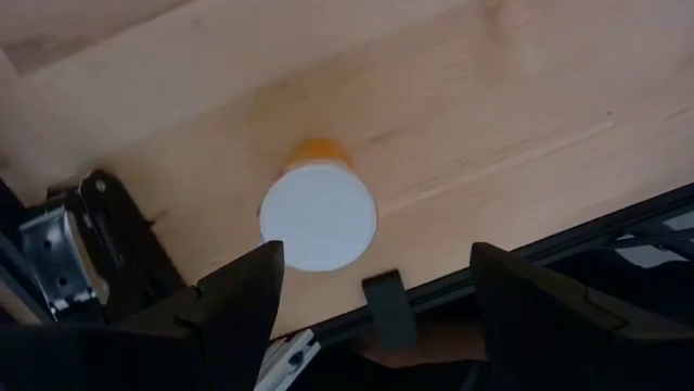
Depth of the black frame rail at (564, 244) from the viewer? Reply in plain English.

Along the camera's viewing axis, the black frame rail at (564, 244) is 22.8cm out.

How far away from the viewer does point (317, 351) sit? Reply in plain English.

Seen from the camera, point (317, 351) lies at a depth of 24.1cm.

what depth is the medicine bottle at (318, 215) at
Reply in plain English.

Looking through the camera, the medicine bottle at (318, 215) is about 12.9cm away.

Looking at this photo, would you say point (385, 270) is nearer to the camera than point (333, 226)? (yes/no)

no

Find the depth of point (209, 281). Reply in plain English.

The distance from the camera to point (209, 281) is 7.4cm.

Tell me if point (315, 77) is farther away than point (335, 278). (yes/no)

no

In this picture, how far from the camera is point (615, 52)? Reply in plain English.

From the lens, point (615, 52) is about 18.5cm away.

